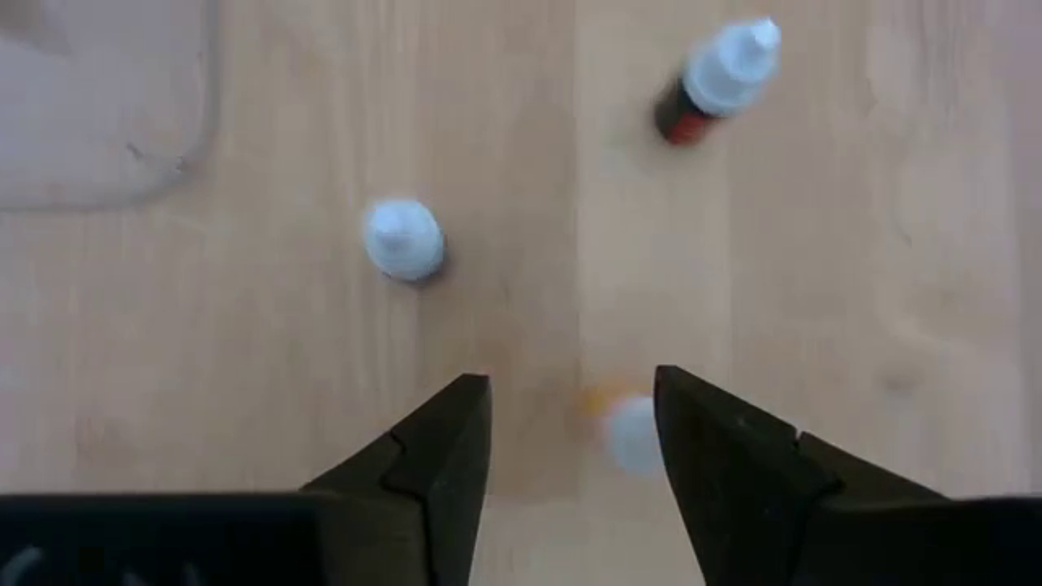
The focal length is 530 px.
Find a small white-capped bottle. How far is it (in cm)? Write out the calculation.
Position in the image: (728, 70)
Opposite edges: (697, 51), (741, 109)
Span in pixels = sqrt((741 - 697)**2 + (109 - 51)**2) = 73 px
Real span ~ 1.8 cm
Depth = focal length * real span / span in pixels = 530 * 1.8 / 73 = 13.1 cm
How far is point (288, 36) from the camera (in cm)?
15.0
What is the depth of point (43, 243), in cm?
13.9
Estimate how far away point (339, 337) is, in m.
0.15
